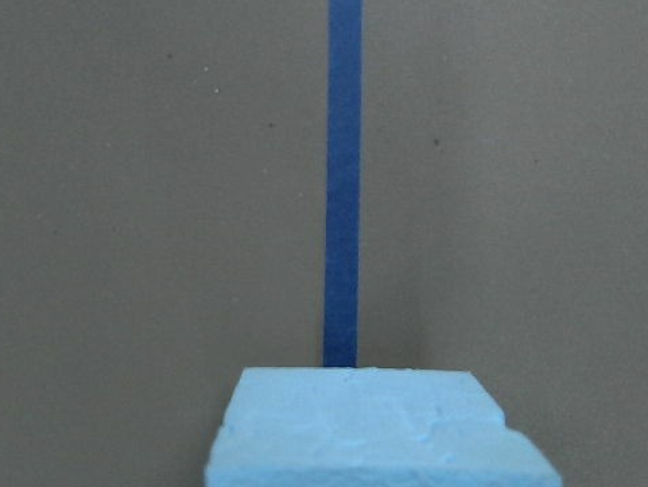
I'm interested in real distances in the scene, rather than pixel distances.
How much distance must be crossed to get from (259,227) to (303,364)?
0.141 feet

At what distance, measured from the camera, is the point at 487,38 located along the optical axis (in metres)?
0.184

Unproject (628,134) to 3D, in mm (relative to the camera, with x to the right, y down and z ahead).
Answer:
(91, -33, 187)

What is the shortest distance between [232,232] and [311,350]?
42 millimetres

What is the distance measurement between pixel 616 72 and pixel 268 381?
0.446 feet

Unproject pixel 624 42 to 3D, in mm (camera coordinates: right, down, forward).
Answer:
(90, -60, 186)

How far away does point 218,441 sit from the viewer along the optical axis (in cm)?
12.1

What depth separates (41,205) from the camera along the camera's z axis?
18.1cm

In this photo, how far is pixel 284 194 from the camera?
7.25 inches

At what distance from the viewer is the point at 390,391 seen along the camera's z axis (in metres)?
0.146

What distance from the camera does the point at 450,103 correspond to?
0.606 ft

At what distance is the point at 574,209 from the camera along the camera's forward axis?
18.8cm

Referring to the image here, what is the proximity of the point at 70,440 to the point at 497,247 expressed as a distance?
0.456 feet

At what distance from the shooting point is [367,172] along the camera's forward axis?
18.5 cm

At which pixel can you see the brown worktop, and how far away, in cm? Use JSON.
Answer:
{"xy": [89, 186], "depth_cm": 18.1}
